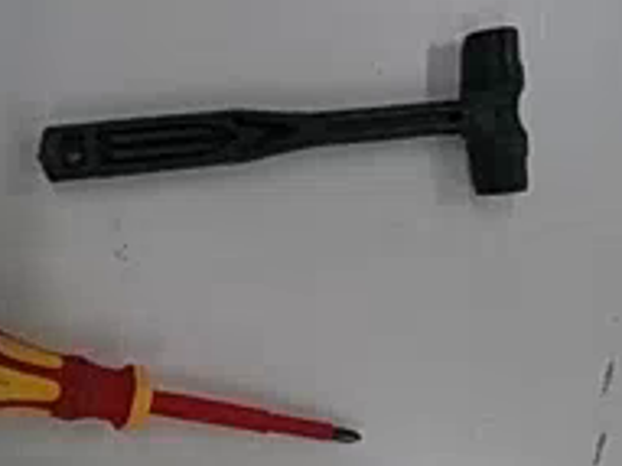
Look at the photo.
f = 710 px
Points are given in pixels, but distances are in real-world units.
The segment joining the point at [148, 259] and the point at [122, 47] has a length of 0.082 m.
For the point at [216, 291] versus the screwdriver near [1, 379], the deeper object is the point at [216, 291].
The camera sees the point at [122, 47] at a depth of 0.266 m.
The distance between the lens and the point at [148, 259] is 0.273 m.
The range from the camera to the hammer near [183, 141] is 0.262 m.
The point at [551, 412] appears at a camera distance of 0.363 m.
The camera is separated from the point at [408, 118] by 0.303 m.
